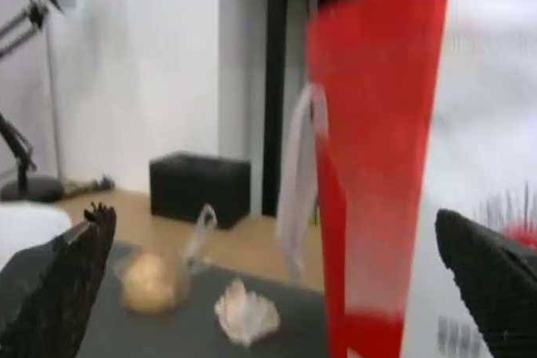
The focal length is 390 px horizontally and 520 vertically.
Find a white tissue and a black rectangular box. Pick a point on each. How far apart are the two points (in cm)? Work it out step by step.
White tissue: pixel (248, 316), depth ≈ 48.2 cm
Black rectangular box: pixel (187, 182), depth ≈ 81.8 cm
Gap in the image plane ≈ 19.8 cm
Depth gap = 81.8 − 48.2 = 33.6 cm
Straight-line distance = √(gap in the image plane² + depth gap²) = √(19.8² + 33.6²) = 39.0 cm
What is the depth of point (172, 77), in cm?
93.7
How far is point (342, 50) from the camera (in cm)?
23.0
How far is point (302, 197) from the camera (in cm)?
28.1
